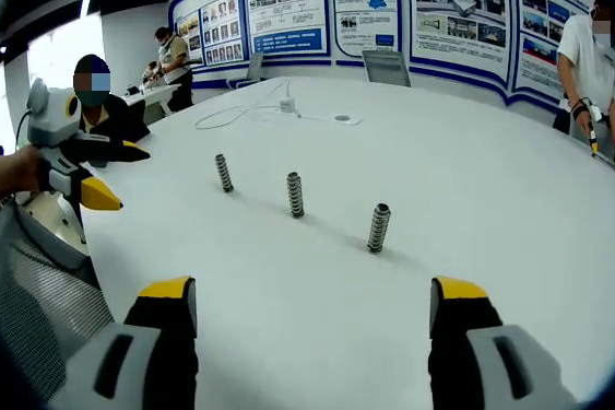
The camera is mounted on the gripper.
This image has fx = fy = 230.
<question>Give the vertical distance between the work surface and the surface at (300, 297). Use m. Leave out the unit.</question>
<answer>0.000</answer>
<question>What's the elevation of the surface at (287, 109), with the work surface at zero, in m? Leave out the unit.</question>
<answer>0.016</answer>
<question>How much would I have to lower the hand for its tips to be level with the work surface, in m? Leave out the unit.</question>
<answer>0.073</answer>
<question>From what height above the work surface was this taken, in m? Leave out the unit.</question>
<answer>0.192</answer>
